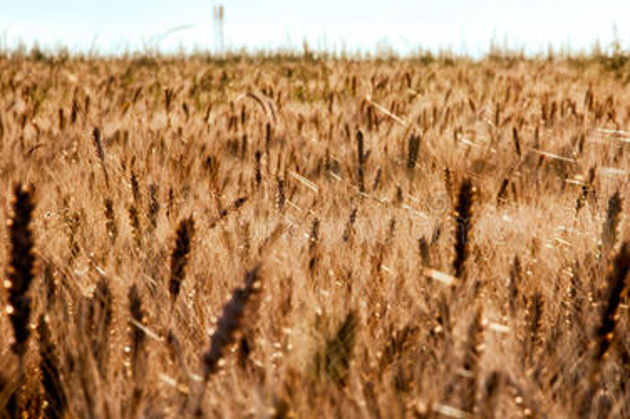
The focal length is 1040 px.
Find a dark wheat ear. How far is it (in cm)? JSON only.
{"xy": [20, 268], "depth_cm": 51.0}
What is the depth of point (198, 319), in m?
0.659
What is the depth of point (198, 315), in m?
0.671
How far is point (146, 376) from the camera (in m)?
0.569
